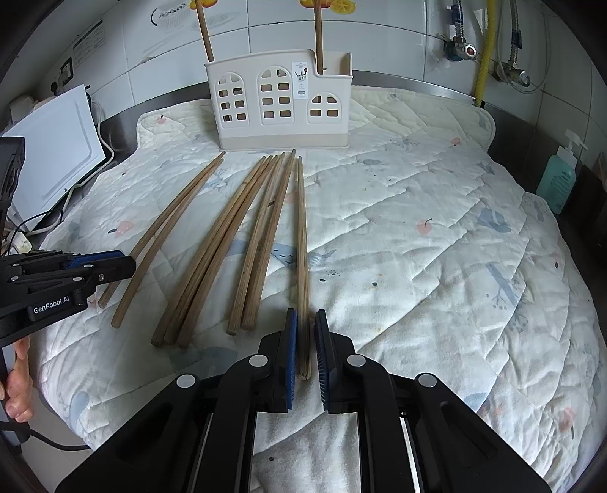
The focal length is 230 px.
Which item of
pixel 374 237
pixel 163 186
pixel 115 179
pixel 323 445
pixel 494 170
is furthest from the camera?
pixel 115 179

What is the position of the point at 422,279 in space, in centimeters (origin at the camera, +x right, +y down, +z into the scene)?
(8.0, 1.4, 14.1)

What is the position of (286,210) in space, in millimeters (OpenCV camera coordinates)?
(-13, -40, 197)

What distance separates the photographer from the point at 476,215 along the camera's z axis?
188 mm

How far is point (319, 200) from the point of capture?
0.206 metres

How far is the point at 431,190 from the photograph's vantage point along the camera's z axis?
0.717ft

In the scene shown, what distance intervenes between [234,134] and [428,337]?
0.330 m

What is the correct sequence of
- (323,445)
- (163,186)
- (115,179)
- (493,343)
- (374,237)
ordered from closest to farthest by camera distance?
(323,445) < (493,343) < (374,237) < (163,186) < (115,179)

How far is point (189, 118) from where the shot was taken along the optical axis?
38.4cm

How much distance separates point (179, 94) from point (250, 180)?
362mm

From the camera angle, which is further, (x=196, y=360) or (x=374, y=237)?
(x=374, y=237)

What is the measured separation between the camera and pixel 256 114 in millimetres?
265

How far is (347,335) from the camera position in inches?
4.75

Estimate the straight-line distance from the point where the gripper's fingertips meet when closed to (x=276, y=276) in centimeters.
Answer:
3.8

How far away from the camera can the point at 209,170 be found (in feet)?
0.859

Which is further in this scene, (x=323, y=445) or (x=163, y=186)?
(x=163, y=186)

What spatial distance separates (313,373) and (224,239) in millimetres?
115

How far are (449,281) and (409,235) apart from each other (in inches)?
1.96

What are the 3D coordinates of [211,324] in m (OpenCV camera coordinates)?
(-0.055, 0.040, 0.128)

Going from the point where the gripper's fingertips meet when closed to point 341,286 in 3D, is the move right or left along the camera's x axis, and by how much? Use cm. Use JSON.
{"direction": "right", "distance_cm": 2.2}

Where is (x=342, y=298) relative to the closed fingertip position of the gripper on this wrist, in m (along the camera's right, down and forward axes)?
(0.022, -0.013, 0.005)

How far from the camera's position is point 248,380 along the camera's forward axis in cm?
6.6

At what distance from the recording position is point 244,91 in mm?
239

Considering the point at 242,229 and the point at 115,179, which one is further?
the point at 115,179

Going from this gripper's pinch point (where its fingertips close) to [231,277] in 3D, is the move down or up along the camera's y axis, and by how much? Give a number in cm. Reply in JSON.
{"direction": "up", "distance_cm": 2.4}

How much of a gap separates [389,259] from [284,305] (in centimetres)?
7.8

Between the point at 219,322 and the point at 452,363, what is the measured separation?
137 mm
